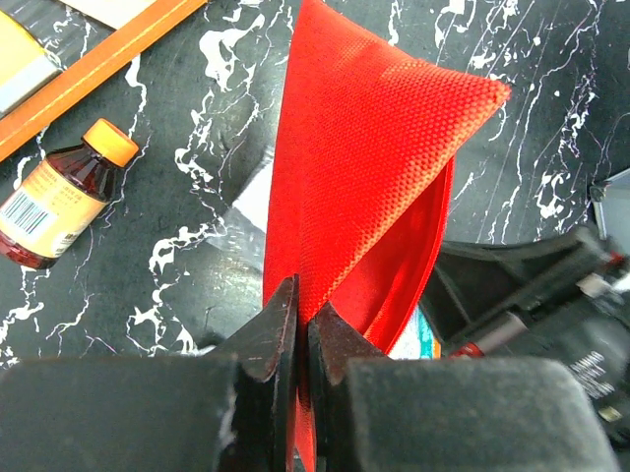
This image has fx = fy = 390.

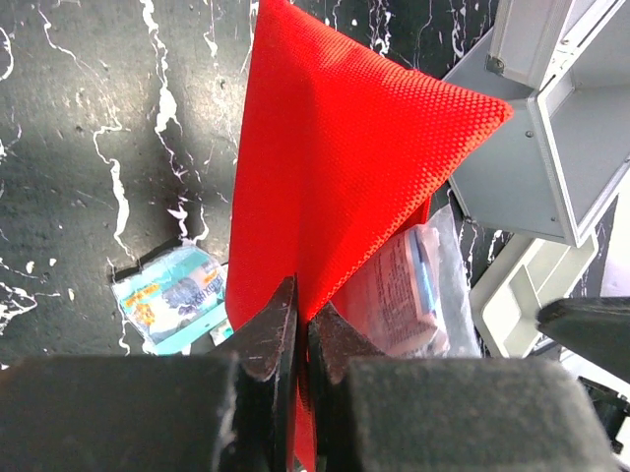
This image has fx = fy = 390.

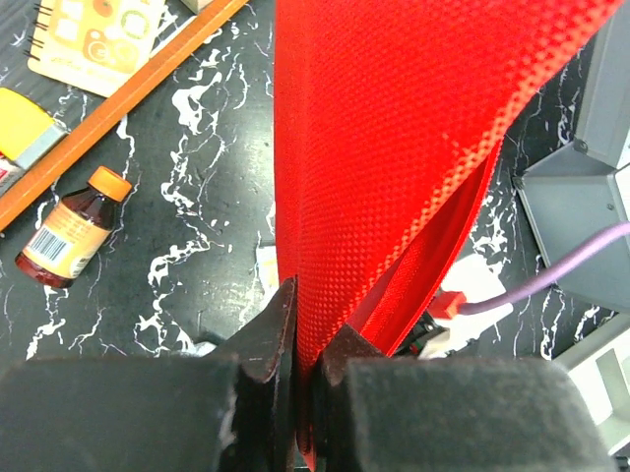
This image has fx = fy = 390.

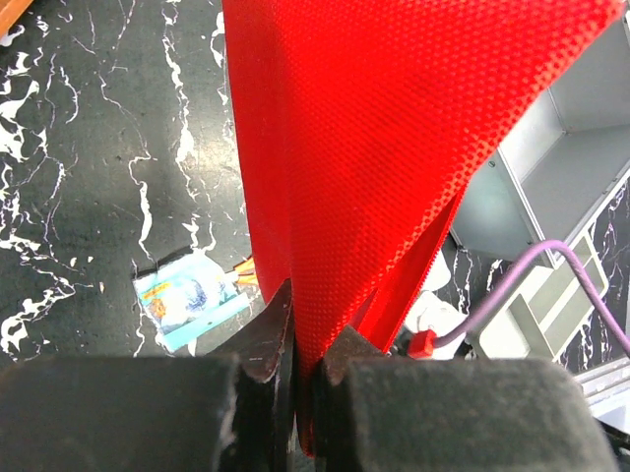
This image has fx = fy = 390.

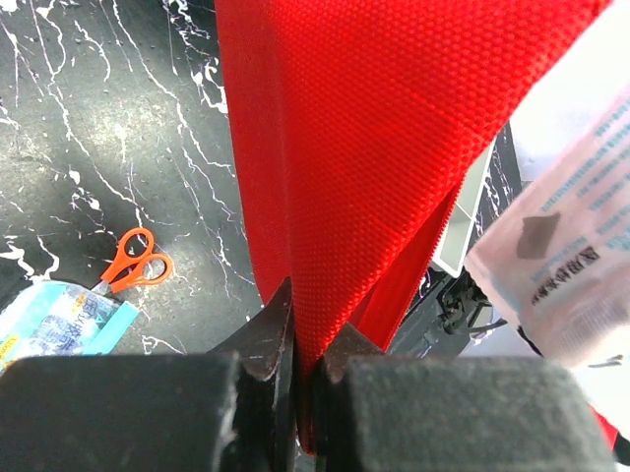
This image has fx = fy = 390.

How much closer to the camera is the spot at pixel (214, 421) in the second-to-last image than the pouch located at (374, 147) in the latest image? 0.035 meters
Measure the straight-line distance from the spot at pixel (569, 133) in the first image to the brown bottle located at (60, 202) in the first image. 0.406 meters
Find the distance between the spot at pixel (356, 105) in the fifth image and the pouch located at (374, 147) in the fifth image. 0.008 meters
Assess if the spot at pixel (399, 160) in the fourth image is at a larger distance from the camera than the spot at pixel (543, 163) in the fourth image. no
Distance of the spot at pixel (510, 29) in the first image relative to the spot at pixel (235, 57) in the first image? 0.223 meters
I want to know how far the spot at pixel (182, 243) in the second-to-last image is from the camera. 0.331 meters
